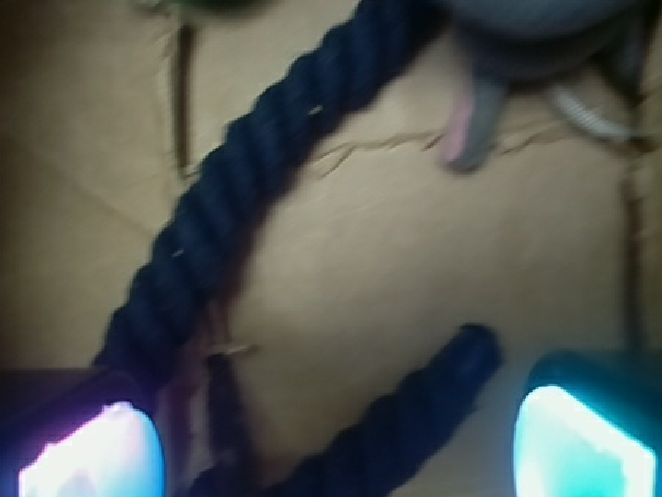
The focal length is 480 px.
**Could you tell me how far apart the spot at (456, 281) and the spot at (222, 310) really are? [m] Just the number.**
0.060

**How much distance lies between the spot at (208, 227) and the spot at (389, 452), point to point? [m] Just the number.**
0.061

**Tell me the distance between the camera and the spot at (285, 133). [m] Just the number.**
0.107

